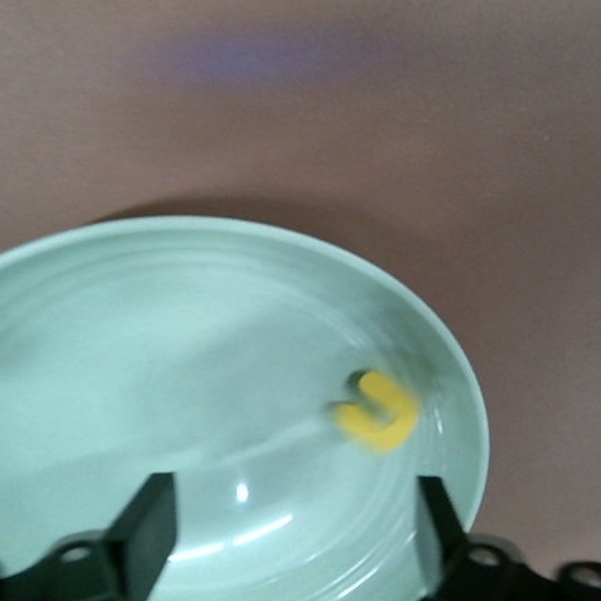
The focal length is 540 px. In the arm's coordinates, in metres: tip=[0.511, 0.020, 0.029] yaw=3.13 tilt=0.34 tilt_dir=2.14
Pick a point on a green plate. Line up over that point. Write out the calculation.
Green plate: at (57, 386)
Going straight down, the gripper lands at: (287, 439)
Gap right in the image: about -0.069 m
Gap up in the image: about 0.032 m
Image right, in the arm's axes = (cos(yaw), sin(yaw)) = (cos(3.13), sin(3.13)) = (-1.000, 0.012)
Image up, in the arm's axes = (-sin(yaw), cos(yaw)) = (-0.012, -1.000)
Move = gap right * image right + gap up * image up = -0.069 * (-1.000, 0.012) + 0.032 * (-0.012, -1.000) = (0.069, -0.033) m
New position = tip + move = (0.511, 0.020) + (0.069, -0.033) = (0.580, -0.013) m
Length of the move = sqrt(0.069^2 + (-0.033)^2) = 0.076 m
Lined up already (within 0.02 m)? 0.076 >= 0.02, so no
